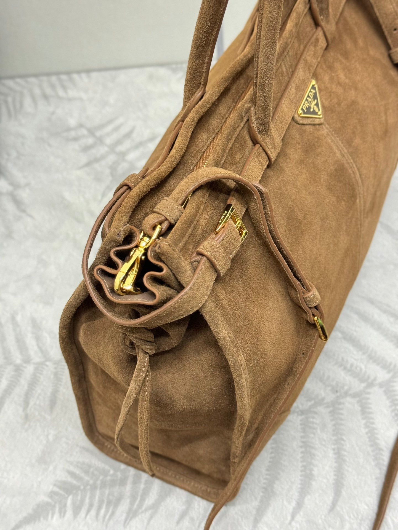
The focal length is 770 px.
Looking through the camera, the leather loop keeper @ [219, 248] is about 58 centimetres away.
The gold hardware @ [134, 265] appears at a camera distance of 57 centimetres.
The camera is separated from the prada triangle logo plaque @ [311, 102] by 70 centimetres.
Relative to the camera, the suede tassel tie @ [143, 409] sits at a depth of 61 centimetres.
Point [10, 225] lies at roughly 95 centimetres from the camera.
From the viewpoint of this photo, point [309, 346] is 67 centimetres away.
